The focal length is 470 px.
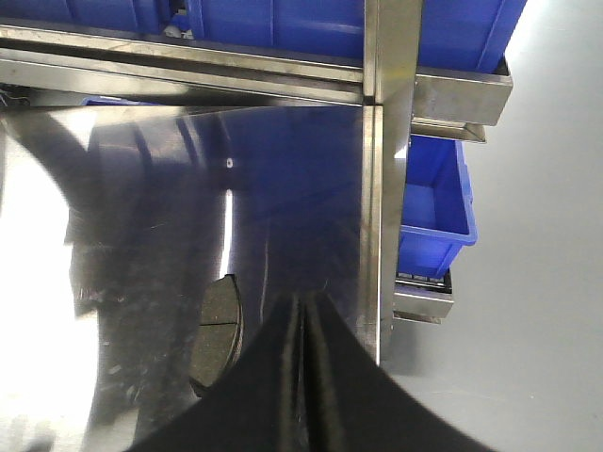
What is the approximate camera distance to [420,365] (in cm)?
120.1

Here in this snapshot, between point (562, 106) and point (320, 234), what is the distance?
178.9 centimetres

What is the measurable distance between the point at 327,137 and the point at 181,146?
0.601ft

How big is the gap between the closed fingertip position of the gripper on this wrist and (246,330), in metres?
0.290

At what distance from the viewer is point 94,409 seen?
0.364 meters

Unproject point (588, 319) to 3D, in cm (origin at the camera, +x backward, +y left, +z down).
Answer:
(-125.4, -76.4, 29.3)

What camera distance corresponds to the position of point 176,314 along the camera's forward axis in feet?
1.367

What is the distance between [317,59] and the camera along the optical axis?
2.117 feet

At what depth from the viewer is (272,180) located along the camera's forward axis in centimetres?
53.0

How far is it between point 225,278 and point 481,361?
3.251 ft

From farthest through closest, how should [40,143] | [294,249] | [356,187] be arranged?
[40,143]
[356,187]
[294,249]

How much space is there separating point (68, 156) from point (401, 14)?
17.09 inches

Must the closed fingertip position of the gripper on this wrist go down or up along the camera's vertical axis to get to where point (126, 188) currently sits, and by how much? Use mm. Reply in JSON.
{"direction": "up", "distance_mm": 55}

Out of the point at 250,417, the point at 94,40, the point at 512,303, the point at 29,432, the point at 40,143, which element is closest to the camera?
the point at 250,417

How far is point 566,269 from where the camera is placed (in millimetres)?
1363

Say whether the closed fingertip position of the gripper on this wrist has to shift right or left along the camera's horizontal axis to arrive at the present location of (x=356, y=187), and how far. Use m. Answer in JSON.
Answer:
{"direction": "right", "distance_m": 0.060}

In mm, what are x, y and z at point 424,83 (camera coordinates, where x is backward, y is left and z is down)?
(-642, -168, -175)

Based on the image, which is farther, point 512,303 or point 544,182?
point 544,182

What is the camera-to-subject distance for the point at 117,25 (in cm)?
68.6

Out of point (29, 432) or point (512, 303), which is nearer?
point (29, 432)

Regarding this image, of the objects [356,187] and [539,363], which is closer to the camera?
[356,187]

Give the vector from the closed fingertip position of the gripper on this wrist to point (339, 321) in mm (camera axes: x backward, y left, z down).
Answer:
(22, -8, -6)

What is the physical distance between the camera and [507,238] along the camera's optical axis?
1457 millimetres

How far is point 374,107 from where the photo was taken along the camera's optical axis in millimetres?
604

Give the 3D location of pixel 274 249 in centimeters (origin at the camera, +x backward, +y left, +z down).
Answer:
(-46.0, 2.7, 3.8)

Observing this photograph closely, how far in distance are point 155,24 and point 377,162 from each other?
0.398m

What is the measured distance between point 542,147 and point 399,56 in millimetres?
1400
